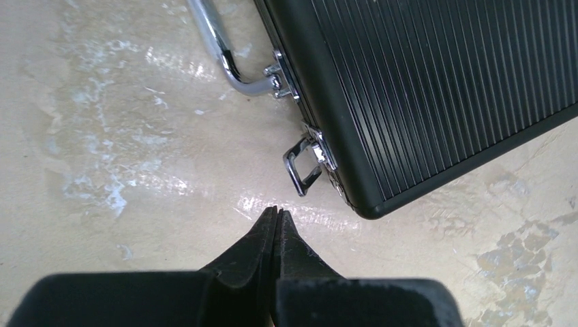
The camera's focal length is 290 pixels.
<question>depth of the case at x=435, y=82
(Unit: inches) Answer in a sentence.</question>
<answer>The case at x=435, y=82 has a depth from the camera of 6.3 inches.</answer>
<question>Please compute the straight-line distance between the case at x=435, y=82 and the silver latch at x=307, y=163. (Unit: inches) Answer in a sentence.</question>
<answer>The distance from the case at x=435, y=82 to the silver latch at x=307, y=163 is 4.1 inches.</answer>
<question>What's the z-distance of the silver latch at x=307, y=163 from the camera, in inches? Answer in a sentence.</question>
<answer>From the look of it, the silver latch at x=307, y=163 is 8.9 inches from the camera.</answer>
<question>Next, the distance between the spot at x=414, y=19 and the spot at x=152, y=65. (Unit: inches) Answer in a sentence.</question>
<answer>Between the spot at x=414, y=19 and the spot at x=152, y=65, the distance is 6.3 inches.</answer>
<question>How far away from the viewer does the spot at x=414, y=19 sit, in inches? Answer in a sentence.</question>
<answer>The spot at x=414, y=19 lies at roughly 5.8 inches from the camera.</answer>
<question>Range to the spot at x=79, y=132, in inches? Answer in a sentence.</question>
<answer>From the look of it, the spot at x=79, y=132 is 7.6 inches from the camera.</answer>
<question>Tell me how far it is between the spot at x=533, y=46 and the spot at x=35, y=85. (Unit: inches) Answer in a sentence.</question>
<answer>The distance from the spot at x=533, y=46 to the spot at x=35, y=85 is 11.7 inches.</answer>
<question>what depth is the spot at x=0, y=159 at
(Unit: inches) Answer in a sentence.</question>
<answer>The spot at x=0, y=159 appears at a camera distance of 7.5 inches.</answer>
